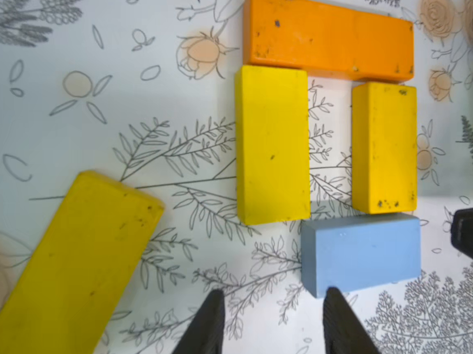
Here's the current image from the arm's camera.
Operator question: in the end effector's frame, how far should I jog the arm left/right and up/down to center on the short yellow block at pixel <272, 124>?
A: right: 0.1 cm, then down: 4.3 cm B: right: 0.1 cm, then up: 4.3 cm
B
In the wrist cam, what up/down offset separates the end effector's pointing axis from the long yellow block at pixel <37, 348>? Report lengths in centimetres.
down: 0.4 cm
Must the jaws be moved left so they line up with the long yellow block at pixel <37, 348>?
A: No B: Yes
B
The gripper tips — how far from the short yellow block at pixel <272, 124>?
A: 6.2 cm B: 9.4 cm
A
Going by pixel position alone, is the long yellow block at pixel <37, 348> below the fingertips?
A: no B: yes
B
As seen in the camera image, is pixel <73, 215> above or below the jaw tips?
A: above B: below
A
